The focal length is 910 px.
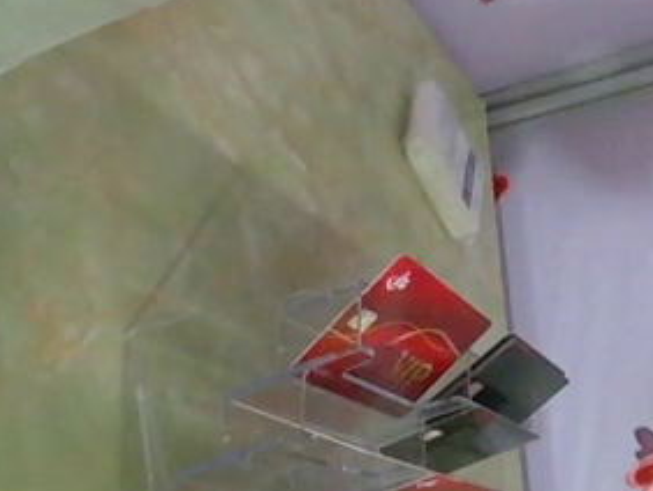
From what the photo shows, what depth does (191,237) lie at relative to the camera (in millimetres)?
391

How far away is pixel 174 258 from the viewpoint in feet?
1.24

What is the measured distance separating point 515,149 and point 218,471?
2.019 feet

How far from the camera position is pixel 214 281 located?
1.304 feet

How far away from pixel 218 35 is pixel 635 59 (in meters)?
0.52

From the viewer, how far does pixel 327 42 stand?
22.31 inches

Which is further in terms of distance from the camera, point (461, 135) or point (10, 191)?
point (461, 135)

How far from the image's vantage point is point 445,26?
79.0 centimetres

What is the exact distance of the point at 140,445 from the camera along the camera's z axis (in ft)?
1.09

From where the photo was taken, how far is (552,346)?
0.81 meters

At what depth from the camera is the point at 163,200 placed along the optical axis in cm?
37.8

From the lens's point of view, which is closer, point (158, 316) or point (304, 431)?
point (304, 431)

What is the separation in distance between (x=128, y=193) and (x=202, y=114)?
3.00 inches

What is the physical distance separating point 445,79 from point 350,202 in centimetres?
26.6

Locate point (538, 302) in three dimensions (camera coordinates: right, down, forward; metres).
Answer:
(0.194, 0.053, 0.834)

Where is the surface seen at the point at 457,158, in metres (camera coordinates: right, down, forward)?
(0.096, -0.063, 0.671)

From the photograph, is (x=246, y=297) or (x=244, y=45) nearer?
(x=246, y=297)
